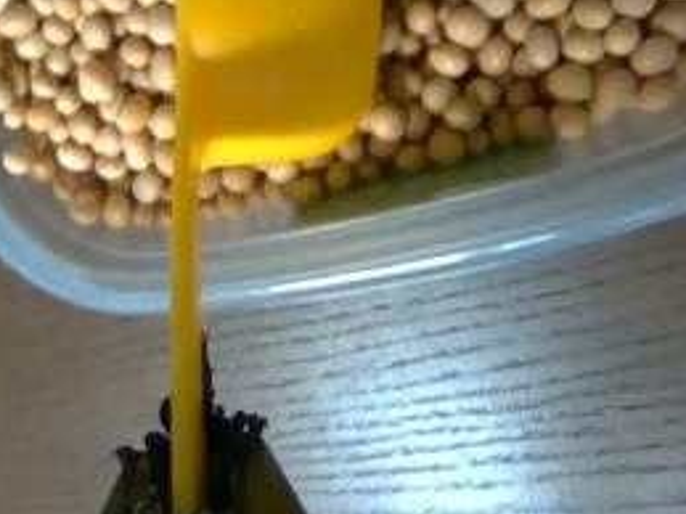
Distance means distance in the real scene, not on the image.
Q1. distance point (64, 83) and point (647, 186)
Round it.
A1. I get 11 centimeters.

Q2. distance point (599, 91) and point (631, 435)
Round it.
A2. I get 11 centimeters.

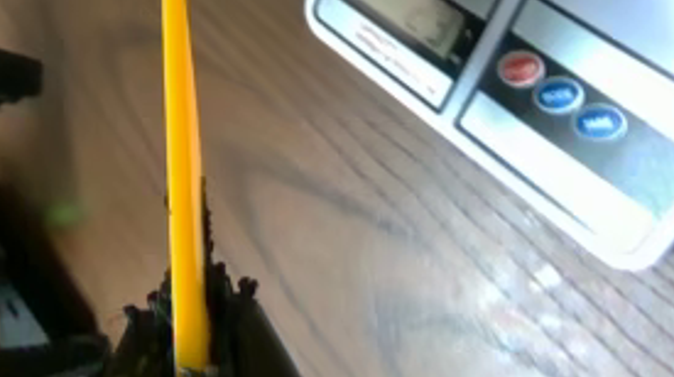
Q3. distance point (42, 8) and point (84, 326)
Round it.
A3. I get 20 centimeters.

Q4. distance point (212, 351) and point (324, 99)
Round it.
A4. I get 26 centimeters.

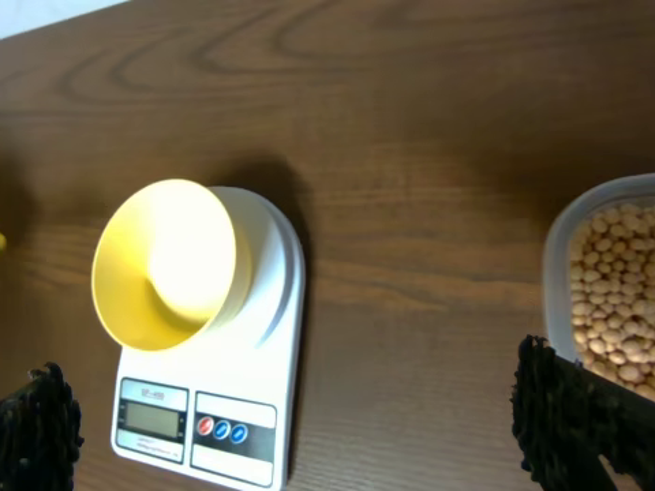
Q5. distance point (270, 453) and point (431, 394)
Round it.
A5. I get 12 centimeters.

Q6. distance point (431, 53) and point (223, 229)
Round it.
A6. I get 22 centimeters.

